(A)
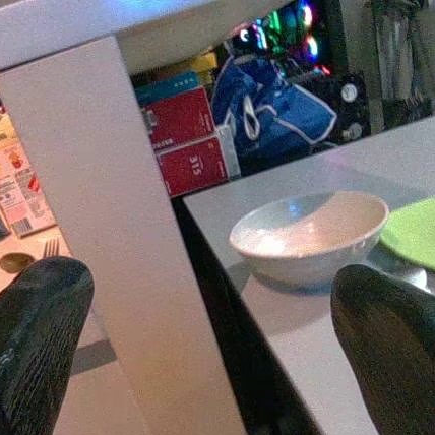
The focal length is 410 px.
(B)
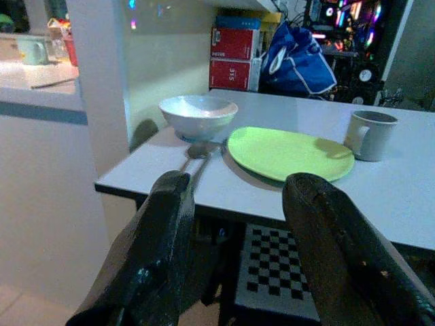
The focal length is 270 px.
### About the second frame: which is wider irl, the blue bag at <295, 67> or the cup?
the blue bag

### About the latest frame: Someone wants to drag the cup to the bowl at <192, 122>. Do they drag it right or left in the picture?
left

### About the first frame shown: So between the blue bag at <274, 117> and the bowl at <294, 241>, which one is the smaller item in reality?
the bowl

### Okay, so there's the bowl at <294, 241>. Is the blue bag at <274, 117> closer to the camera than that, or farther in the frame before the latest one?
farther

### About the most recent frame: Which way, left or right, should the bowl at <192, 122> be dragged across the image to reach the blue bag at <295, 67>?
right

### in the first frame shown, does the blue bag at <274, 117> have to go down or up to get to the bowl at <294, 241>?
down

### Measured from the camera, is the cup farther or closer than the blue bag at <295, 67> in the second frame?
closer

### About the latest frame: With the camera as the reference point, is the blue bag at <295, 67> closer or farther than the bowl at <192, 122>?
farther

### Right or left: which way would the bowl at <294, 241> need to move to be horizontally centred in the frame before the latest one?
left

